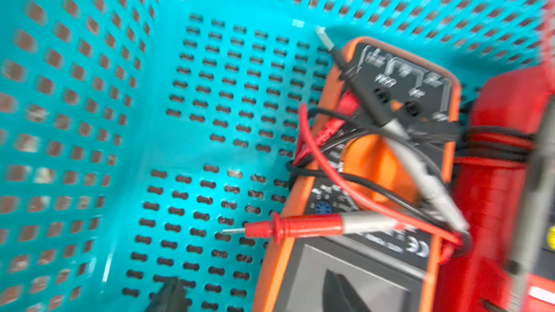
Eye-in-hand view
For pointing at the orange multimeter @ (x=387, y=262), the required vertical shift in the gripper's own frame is down.
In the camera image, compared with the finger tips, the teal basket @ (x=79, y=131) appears higher.
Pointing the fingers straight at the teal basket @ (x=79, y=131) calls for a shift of 81 millimetres to the left and 21 millimetres up.
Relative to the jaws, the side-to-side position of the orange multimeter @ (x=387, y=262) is 65 millimetres to the right.
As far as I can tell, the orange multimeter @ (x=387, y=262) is 146 millimetres from the camera.
